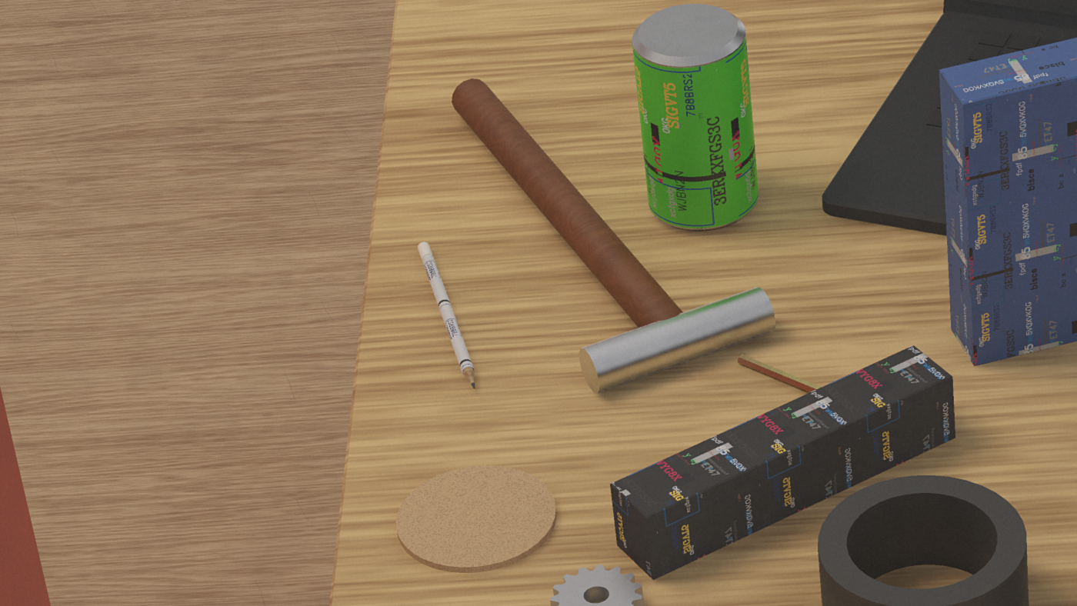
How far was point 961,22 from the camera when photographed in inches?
92.87

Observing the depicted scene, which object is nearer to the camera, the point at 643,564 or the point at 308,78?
the point at 643,564

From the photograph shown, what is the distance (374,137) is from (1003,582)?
174.6 centimetres

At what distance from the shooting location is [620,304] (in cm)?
215.4

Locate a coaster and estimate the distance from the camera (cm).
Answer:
(476,519), 201.7 cm

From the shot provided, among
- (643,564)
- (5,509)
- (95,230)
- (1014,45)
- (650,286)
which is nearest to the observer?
(643,564)

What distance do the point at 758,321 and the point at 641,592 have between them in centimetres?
22.7

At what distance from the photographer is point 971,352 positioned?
6.847 ft

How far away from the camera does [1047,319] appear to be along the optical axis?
208.3cm

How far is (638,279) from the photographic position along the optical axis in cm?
214.5

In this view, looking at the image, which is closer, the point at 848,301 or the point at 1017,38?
the point at 848,301

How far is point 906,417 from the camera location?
201.0cm

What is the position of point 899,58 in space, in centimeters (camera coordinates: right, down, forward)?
(22.6, -15.3, 235.5)

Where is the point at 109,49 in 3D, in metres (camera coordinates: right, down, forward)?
(-0.425, -0.251, 3.721)

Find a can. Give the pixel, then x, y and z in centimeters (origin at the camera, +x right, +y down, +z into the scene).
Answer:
(695,117), at (9.1, -10.7, 217.1)

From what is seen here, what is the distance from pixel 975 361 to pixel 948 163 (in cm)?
11.9

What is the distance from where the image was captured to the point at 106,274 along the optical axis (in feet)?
11.158

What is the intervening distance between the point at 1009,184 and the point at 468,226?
373 mm

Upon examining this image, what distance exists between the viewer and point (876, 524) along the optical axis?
193.1 centimetres
